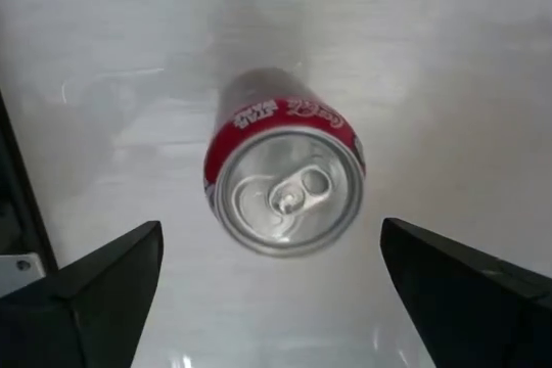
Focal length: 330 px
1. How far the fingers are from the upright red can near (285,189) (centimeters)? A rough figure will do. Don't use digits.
Three centimetres.
